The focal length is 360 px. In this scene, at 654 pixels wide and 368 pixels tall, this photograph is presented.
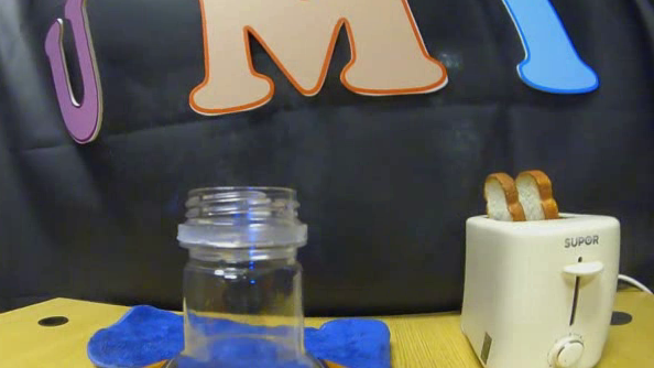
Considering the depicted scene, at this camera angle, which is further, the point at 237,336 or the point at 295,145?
the point at 295,145

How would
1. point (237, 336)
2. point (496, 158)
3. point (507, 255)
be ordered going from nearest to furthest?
point (237, 336), point (507, 255), point (496, 158)

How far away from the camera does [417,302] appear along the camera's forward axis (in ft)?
1.600

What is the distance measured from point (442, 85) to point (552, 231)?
0.291m

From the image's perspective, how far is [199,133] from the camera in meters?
0.500

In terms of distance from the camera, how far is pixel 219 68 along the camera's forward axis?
1.593 feet

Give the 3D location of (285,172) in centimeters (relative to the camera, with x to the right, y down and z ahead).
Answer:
(-5.7, -1.8, 48.9)

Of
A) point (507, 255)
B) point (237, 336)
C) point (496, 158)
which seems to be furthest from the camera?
point (496, 158)

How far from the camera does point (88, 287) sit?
1.746 feet

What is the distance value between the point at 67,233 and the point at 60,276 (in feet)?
0.382

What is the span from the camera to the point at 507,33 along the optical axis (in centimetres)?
45.2

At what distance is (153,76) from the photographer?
0.500 m

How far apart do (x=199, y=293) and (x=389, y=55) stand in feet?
1.511

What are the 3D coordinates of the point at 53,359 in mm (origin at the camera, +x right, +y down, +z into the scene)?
(-324, 242, 282)

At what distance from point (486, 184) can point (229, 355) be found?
38.9 cm

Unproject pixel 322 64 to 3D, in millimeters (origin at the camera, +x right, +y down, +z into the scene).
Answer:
(0, -190, 472)

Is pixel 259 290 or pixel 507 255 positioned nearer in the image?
pixel 259 290

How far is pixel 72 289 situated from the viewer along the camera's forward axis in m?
0.537

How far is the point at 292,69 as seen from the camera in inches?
18.73

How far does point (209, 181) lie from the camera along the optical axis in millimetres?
502

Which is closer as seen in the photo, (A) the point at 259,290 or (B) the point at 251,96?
(A) the point at 259,290

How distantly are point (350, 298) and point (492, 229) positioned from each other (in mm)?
255

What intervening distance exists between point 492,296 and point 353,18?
44.0cm
